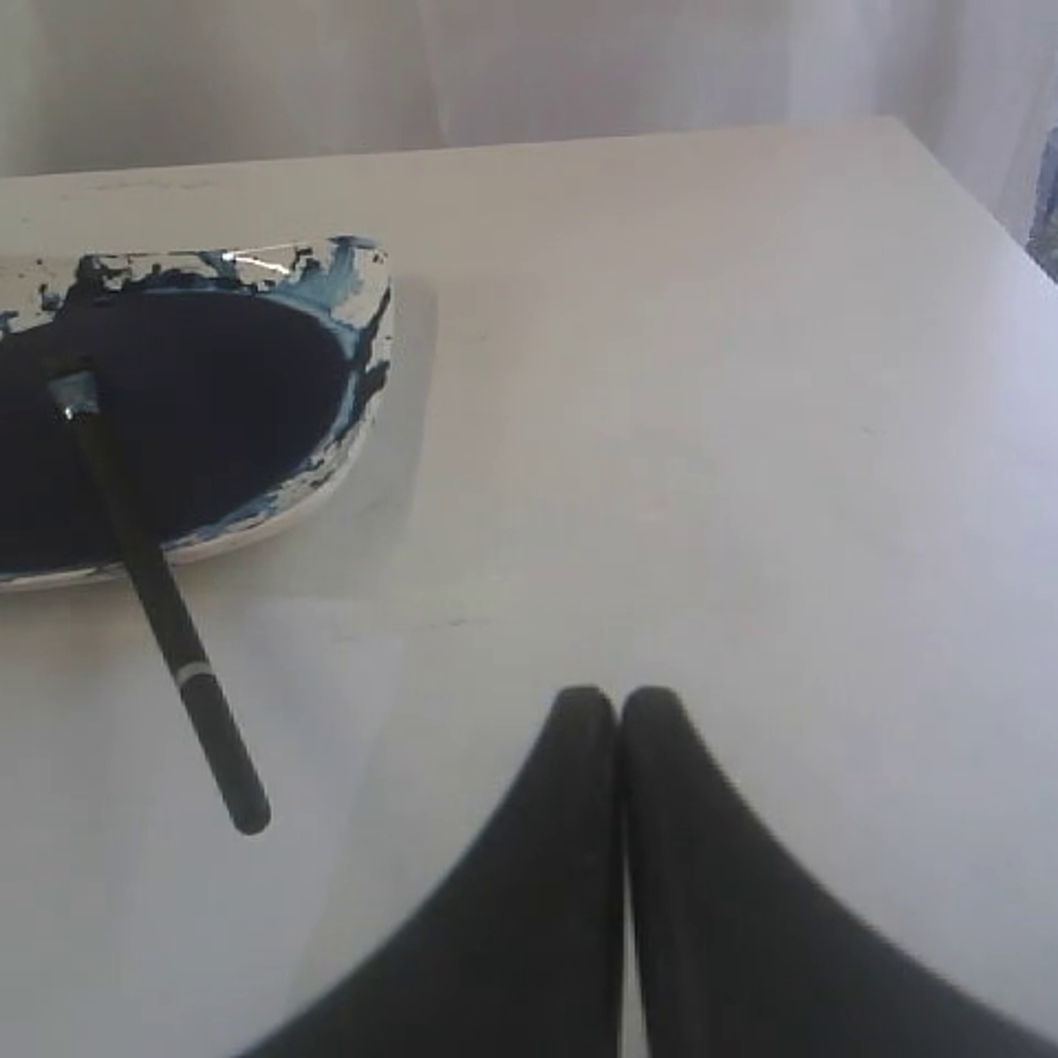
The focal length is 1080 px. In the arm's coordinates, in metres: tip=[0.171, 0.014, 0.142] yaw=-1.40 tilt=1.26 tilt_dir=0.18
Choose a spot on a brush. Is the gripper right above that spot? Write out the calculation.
Brush: pixel (162, 605)
Going straight down, the gripper lands: below the picture
Offset right in the picture ~ -0.126 m
Offset up in the picture ~ 0.151 m
Picture right, in the arm's axes = (cos(yaw), sin(yaw)) = (cos(-1.40), sin(-1.40)) = (0.170, -0.985)
Picture up, in the arm's axes = (-sin(yaw), cos(yaw)) = (0.985, 0.170)
Move = offset right * picture right + offset up * picture up = -0.126 * (0.170, -0.985) + 0.151 * (0.985, 0.170) = (0.127, 0.150) m
Goal = tip + move = (0.171, 0.014) + (0.127, 0.150) = (0.298, 0.164) m
Distance to move = sqrt(0.127**2 + 0.150**2) = 0.197 m
Lined up (within 0.02 m)? 0.197 >= 0.02, so no
